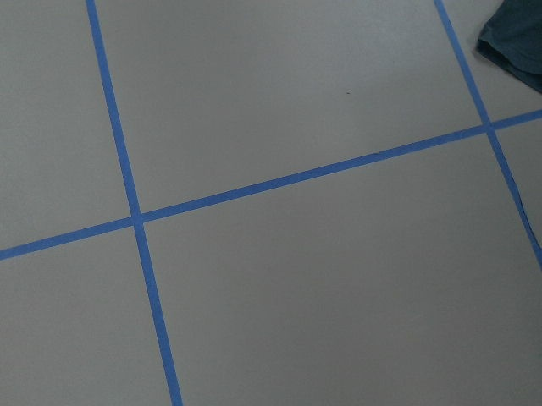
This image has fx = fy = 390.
Q: Can you tell if the spot at pixel [314, 221] is more than 20 cm away from the camera?
A: yes
Q: Can you tell if the spot at pixel [209, 370] is more than 20 cm away from the camera?
A: yes
Q: Can you tell if the spot at pixel [214, 225] is more than 70 cm away from the camera?
A: no
Q: Can you tell if the spot at pixel [341, 372] is more than 30 cm away from the camera?
A: yes
Q: Can you tell if the spot at pixel [95, 52] is more than 100 cm away from the camera?
A: no
Q: Can you tell if the spot at pixel [126, 183] is more than 20 cm away from the camera?
A: yes
